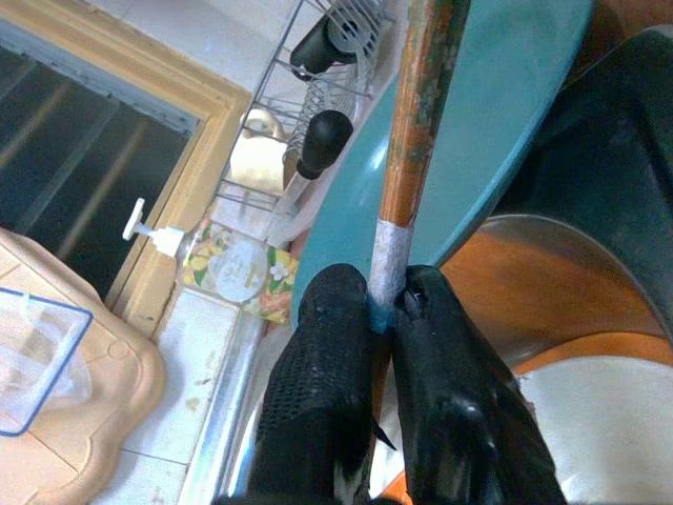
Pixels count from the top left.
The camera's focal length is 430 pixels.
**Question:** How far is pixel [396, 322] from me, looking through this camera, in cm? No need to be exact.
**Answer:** 8

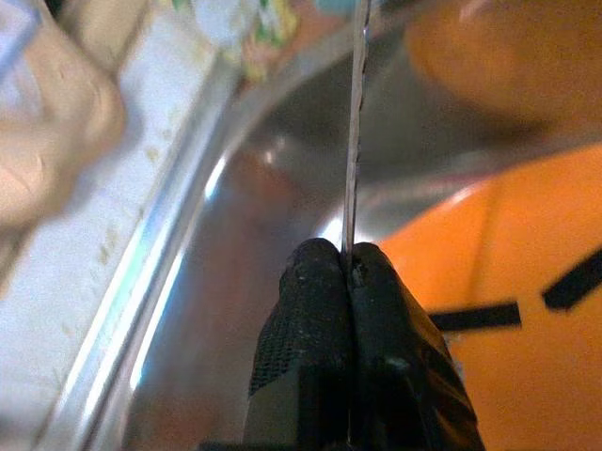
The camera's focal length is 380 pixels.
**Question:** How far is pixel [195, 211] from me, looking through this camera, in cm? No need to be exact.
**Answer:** 33

